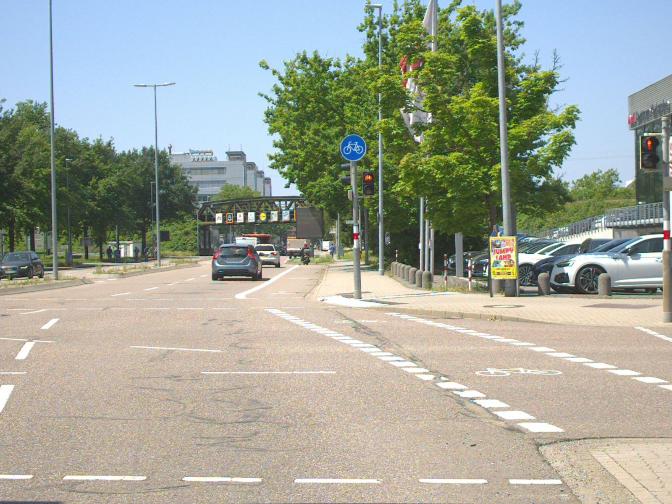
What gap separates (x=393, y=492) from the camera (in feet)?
27.1

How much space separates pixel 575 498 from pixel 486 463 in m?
1.27

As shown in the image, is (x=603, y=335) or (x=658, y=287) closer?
(x=603, y=335)

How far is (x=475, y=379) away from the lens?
565 inches

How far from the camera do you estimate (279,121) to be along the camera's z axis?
7924cm

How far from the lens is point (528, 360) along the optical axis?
53.0 ft

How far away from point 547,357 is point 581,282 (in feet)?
52.9

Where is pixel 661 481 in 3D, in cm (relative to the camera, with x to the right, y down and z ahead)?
(194, 136, 855)

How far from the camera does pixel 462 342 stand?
18.7 meters

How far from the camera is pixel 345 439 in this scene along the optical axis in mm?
10452

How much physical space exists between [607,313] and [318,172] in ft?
145

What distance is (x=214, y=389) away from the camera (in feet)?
44.5

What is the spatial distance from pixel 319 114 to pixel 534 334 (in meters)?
46.0

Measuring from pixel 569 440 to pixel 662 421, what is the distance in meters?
1.27

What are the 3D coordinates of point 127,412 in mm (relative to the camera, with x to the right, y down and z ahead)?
(-1706, 1305, 11799)

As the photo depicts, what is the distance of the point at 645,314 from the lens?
24557 millimetres

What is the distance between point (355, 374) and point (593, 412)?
3574 millimetres

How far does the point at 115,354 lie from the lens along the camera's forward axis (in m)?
17.6

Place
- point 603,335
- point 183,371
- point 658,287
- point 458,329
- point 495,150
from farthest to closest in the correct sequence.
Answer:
1. point 495,150
2. point 658,287
3. point 458,329
4. point 603,335
5. point 183,371

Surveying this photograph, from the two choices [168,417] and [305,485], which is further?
[168,417]

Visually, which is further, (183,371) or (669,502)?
(183,371)

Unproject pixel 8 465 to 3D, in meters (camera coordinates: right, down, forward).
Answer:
(-2.09, 1.35, 9.19)

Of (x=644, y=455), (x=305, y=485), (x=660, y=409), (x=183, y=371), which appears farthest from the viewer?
(x=183, y=371)
